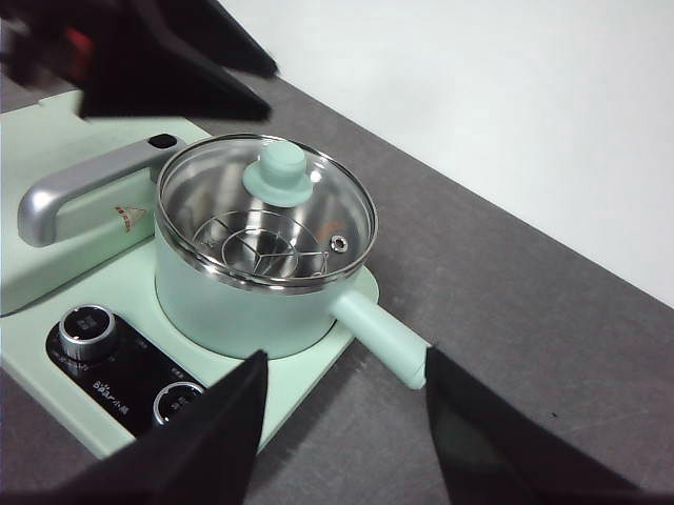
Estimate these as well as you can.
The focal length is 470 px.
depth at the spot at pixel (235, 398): 3.7 inches
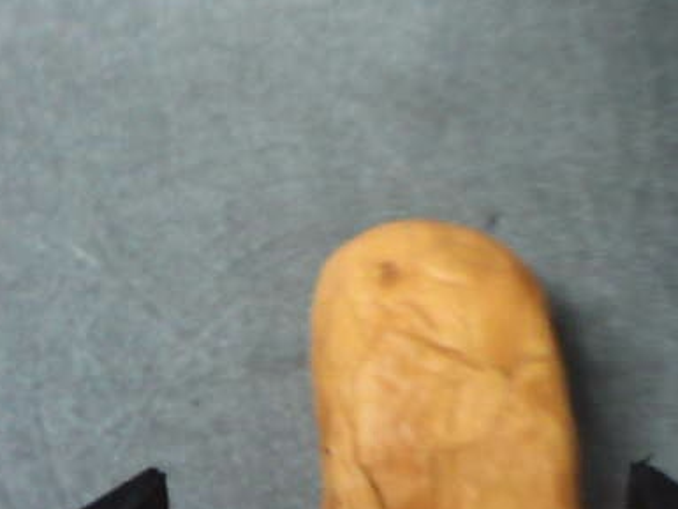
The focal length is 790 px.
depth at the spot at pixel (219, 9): 8.7 inches
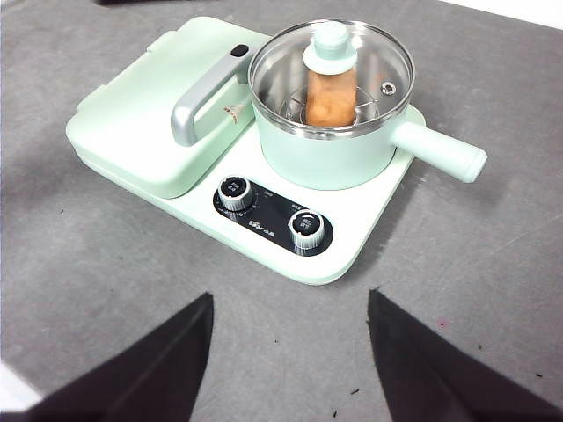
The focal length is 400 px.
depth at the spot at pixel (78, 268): 17.6 inches
